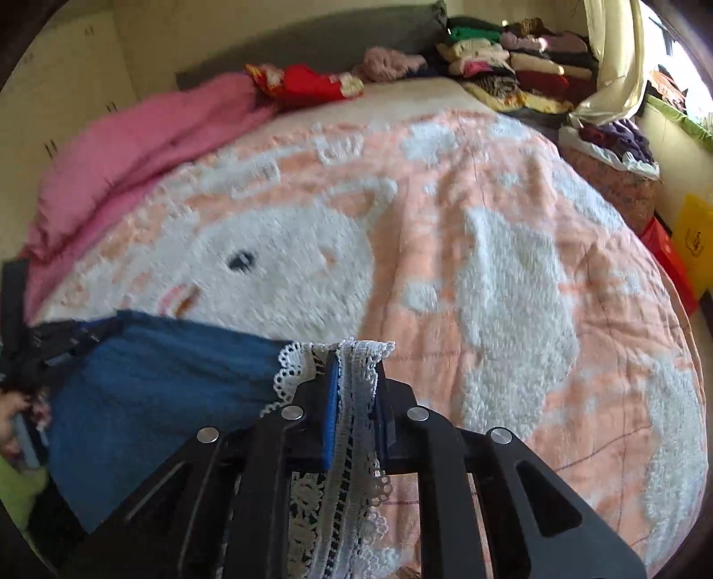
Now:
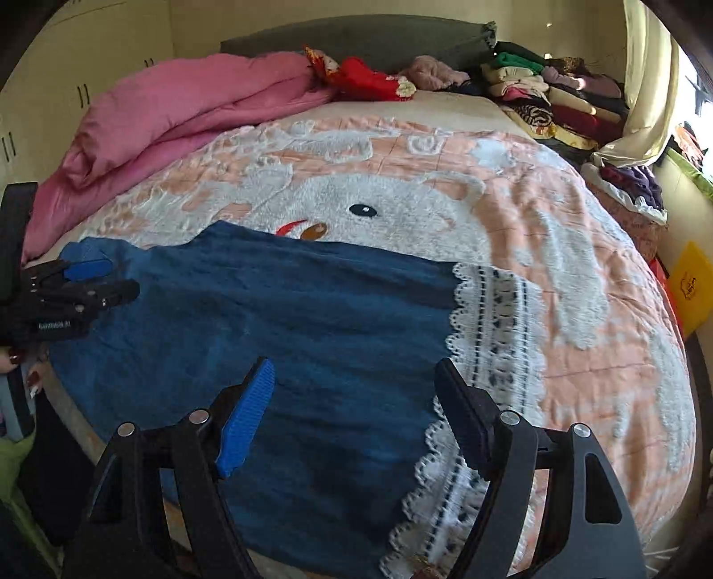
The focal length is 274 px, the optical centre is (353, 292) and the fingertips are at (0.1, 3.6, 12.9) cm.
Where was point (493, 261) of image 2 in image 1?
[366, 315]
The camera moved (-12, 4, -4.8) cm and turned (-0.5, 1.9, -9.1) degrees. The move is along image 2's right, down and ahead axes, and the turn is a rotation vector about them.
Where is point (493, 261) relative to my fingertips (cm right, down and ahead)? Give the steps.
Same point in image 1: (366, 315)
Lens distortion: too large to triangulate
Depth by eye ≈ 21.1 cm
Right of the camera ≈ 11.9 cm
Down from the camera ≈ -2.7 cm
Offset = (right, down, depth) − fingertips = (11.9, -2.7, 21.1) − (0.1, 3.6, 12.9) = (11.8, -6.3, 8.2) cm
Between the fingers? no
